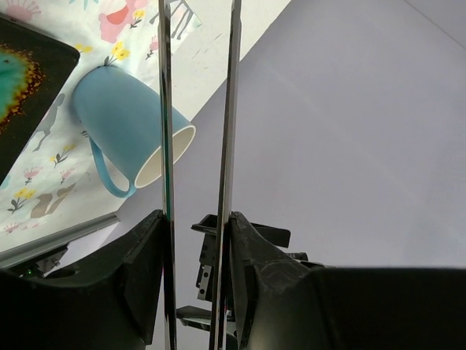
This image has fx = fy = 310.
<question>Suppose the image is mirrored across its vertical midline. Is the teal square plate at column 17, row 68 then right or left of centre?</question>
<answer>right</answer>
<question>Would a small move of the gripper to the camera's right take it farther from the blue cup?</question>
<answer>yes</answer>
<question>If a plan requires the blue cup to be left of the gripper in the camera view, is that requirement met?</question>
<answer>yes</answer>
